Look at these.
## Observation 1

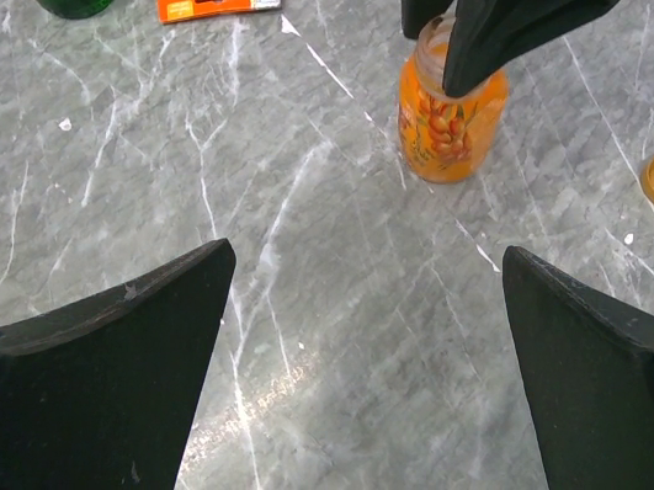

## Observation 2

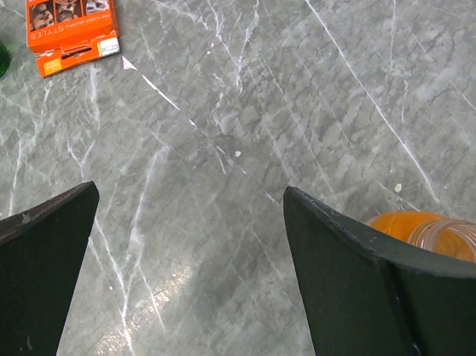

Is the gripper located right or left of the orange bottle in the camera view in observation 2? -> left
